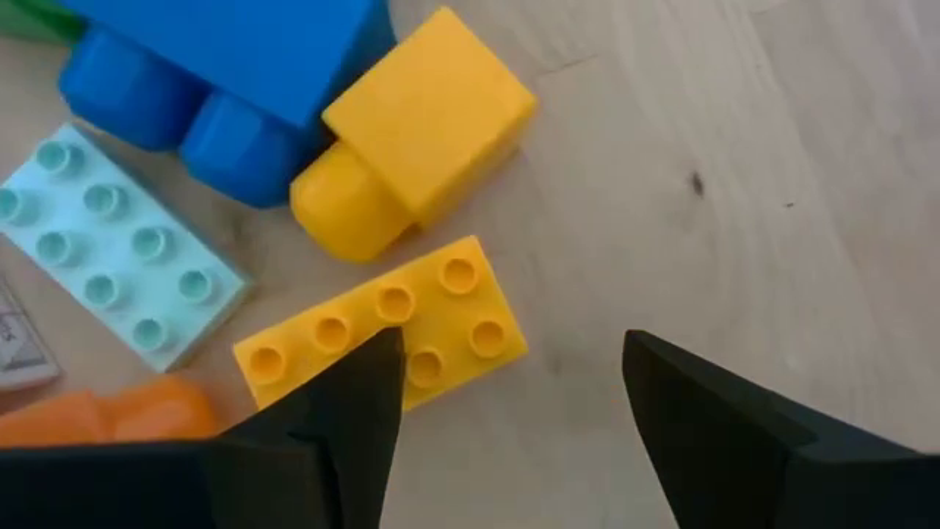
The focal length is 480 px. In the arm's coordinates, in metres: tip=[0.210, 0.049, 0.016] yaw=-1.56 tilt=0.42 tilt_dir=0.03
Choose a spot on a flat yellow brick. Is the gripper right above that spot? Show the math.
Flat yellow brick: at (426, 321)
Spot straight below the gripper: (518, 349)
Error right in the image ≈ -0.021 m
Error up in the image ≈ 0.006 m
Image right, in the arm's axes = (cos(yaw), sin(yaw)) = (cos(-1.56), sin(-1.56)) = (0.011, -1.000)
Image up, in the arm's axes = (-sin(yaw), cos(yaw)) = (1.000, 0.011)
Move = error right × image right + error up × image up = -0.021 × (0.011, -1.000) + 0.006 × (1.000, 0.011) = (0.006, 0.021) m
Target = tip + move = (0.210, 0.049) + (0.006, 0.021) = (0.216, 0.070) m
Distance to move = √(0.006² + 0.021²) = 0.022 m
Lined up (within 0.02 m)? 0.022 ≥ 0.02, so no
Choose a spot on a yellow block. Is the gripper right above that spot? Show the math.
Yellow block: at (411, 141)
Spot straight below the gripper: (518, 349)
Error right in the image ≈ -0.023 m
Error up in the image ≈ 0.044 m
Image right, in the arm's axes = (cos(yaw), sin(yaw)) = (cos(-1.56), sin(-1.56)) = (0.011, -1.000)
Image up, in the arm's axes = (-sin(yaw), cos(yaw)) = (1.000, 0.011)
Move = error right × image right + error up × image up = -0.023 × (0.011, -1.000) + 0.044 × (1.000, 0.011) = (0.044, 0.023) m
Target = tip + move = (0.210, 0.049) + (0.044, 0.023) = (0.254, 0.072) m
Distance to move = √(0.044² + 0.023²) = 0.050 m
Lined up (within 0.02 m)? 0.050 ≥ 0.02, so no
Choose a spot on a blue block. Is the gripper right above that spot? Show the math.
Blue block: at (221, 74)
Spot straight below the gripper: (518, 349)
Error right in the image ≈ -0.063 m
Error up in the image ≈ 0.059 m
Image right, in the arm's axes = (cos(yaw), sin(yaw)) = (cos(-1.56), sin(-1.56)) = (0.011, -1.000)
Image up, in the arm's axes = (-sin(yaw), cos(yaw)) = (1.000, 0.011)
Move = error right × image right + error up × image up = -0.063 × (0.011, -1.000) + 0.059 × (1.000, 0.011) = (0.058, 0.064) m
Target = tip + move = (0.210, 0.049) + (0.058, 0.064) = (0.268, 0.113) m
Distance to move = √(0.058² + 0.064²) = 0.086 m
Lined up (within 0.02 m)? 0.086 ≥ 0.02, so no
